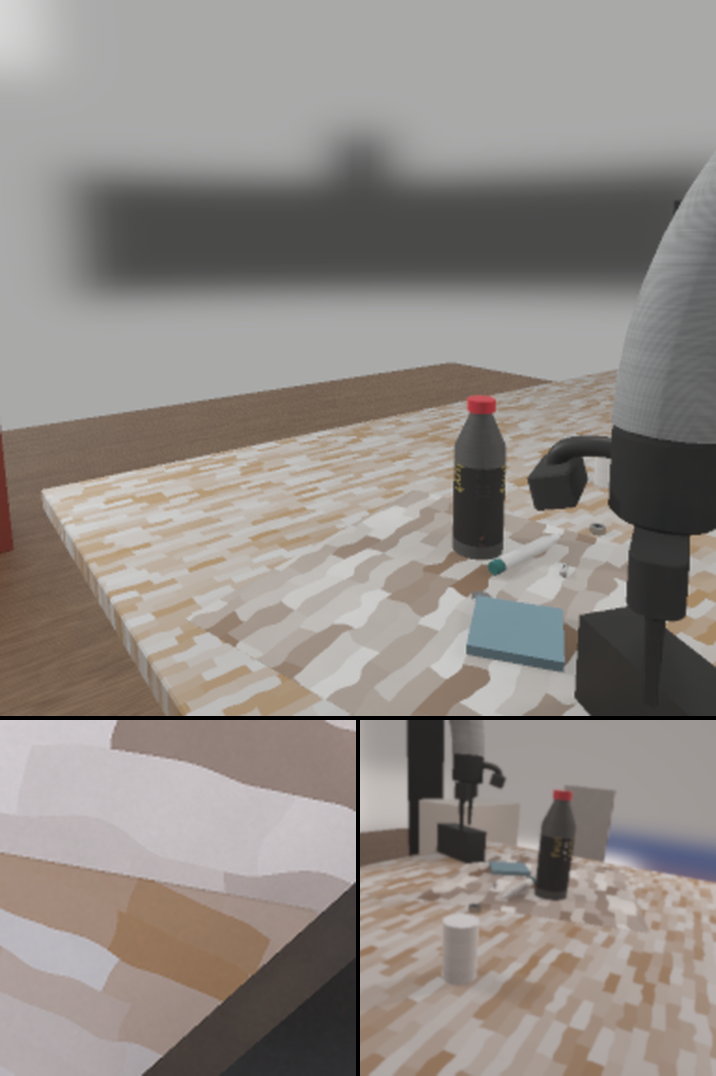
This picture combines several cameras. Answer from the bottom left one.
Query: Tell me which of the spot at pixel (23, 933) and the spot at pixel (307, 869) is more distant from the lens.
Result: the spot at pixel (23, 933)
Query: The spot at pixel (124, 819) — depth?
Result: 17 centimeters
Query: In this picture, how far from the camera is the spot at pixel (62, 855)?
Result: 17 centimeters
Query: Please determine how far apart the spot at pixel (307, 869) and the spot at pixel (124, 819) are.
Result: 5 centimeters
